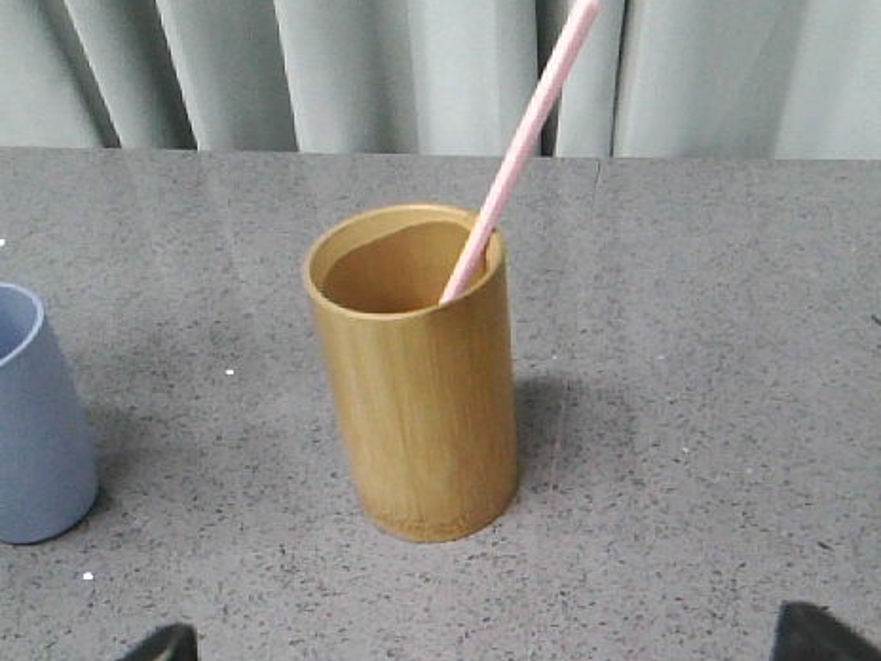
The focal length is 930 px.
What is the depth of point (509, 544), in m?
0.422
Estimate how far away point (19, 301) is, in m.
0.411
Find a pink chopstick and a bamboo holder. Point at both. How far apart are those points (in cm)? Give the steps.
Pink chopstick: at (543, 90), depth ≈ 34.2 cm
Bamboo holder: at (416, 365), depth ≈ 34.8 cm
Gap in the image plane ≈ 11.0 cm
Depth gap = 34.8 - 34.2 = 0.6 cm
Straight-line distance = sqrt(gap in the image plane^2 + depth gap^2) = sqrt(11.0^2 + 0.6^2) = 11.0 cm
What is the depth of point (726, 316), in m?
0.537
